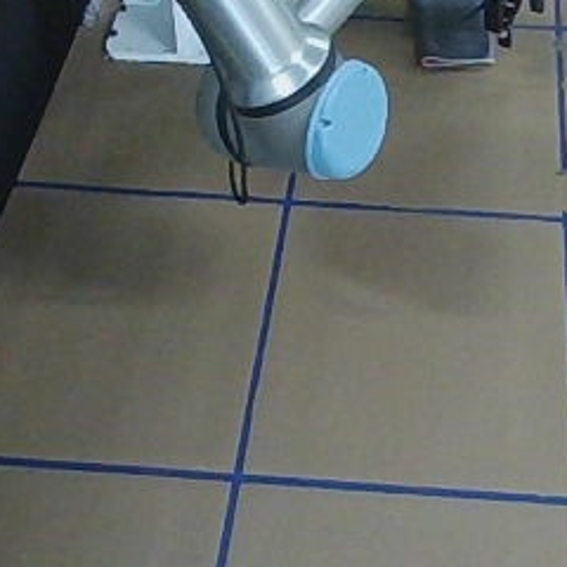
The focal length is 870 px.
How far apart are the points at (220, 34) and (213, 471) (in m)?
0.526
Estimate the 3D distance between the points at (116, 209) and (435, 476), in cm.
59.1
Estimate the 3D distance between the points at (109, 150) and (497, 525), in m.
0.779
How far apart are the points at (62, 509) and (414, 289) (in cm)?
50.2
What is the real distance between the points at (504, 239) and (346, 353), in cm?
27.6
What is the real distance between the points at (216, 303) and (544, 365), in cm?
43.6
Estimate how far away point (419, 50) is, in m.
1.414
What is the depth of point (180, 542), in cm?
98.1
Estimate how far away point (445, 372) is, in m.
1.099
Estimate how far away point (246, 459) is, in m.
1.031
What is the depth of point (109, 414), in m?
1.063
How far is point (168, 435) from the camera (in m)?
1.054
